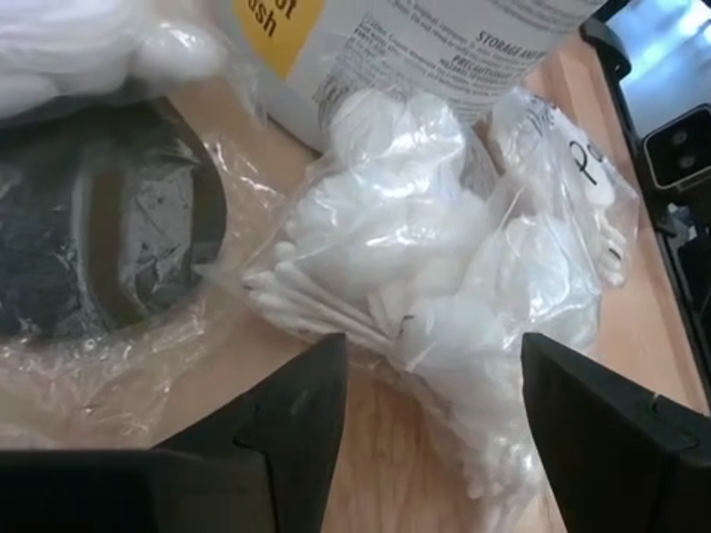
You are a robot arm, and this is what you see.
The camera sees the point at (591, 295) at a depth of one hundred forty-five millimetres.
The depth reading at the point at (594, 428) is seventy-two millimetres.
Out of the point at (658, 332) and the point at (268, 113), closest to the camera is the point at (268, 113).
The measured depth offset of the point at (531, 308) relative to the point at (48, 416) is twenty-four millimetres.
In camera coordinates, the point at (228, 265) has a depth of one hundred thirty-four millimetres.
